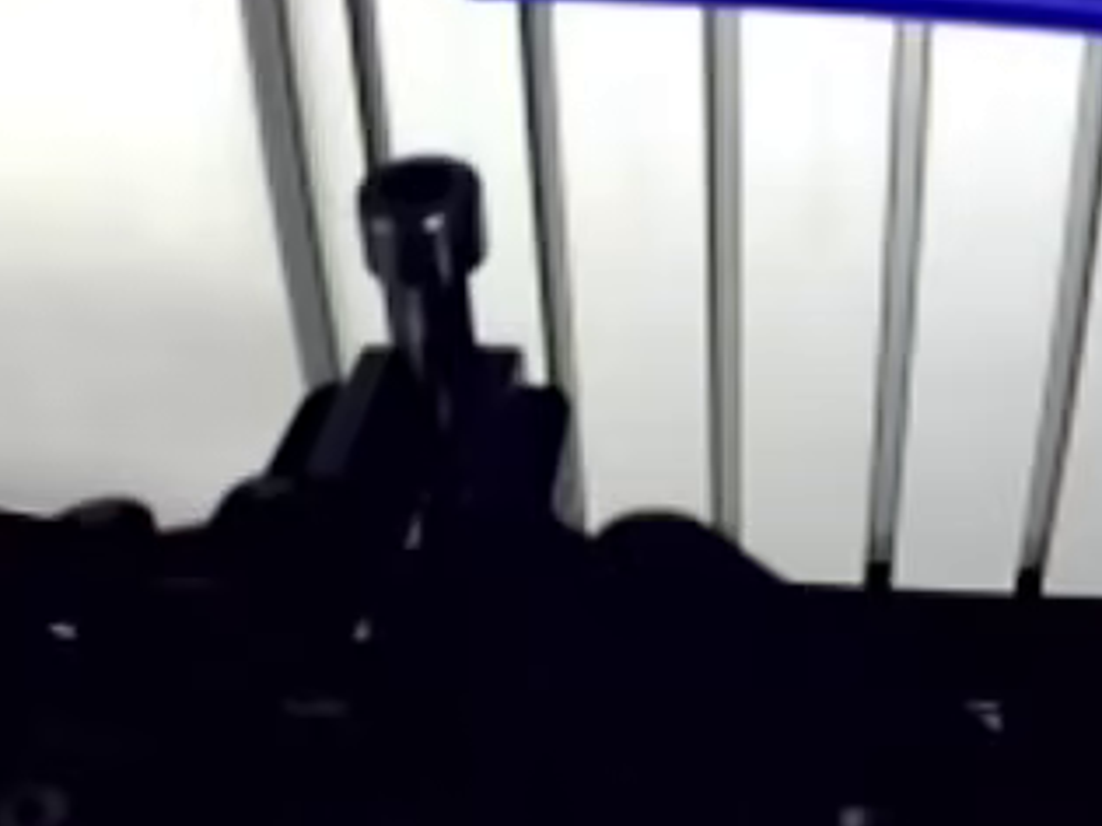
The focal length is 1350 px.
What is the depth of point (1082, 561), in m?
0.411
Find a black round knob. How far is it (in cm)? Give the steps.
Location: (421, 197)
Edges: (421, 159), (421, 288)
Span in pixels = 288 - 159 = 129 px
Real span ≈ 1.6 cm
Distance from the camera = focal length × real span / span in pixels = 1350 × 1.6 / 129 = 16.7 cm
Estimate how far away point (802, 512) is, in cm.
41.7
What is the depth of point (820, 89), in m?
0.350
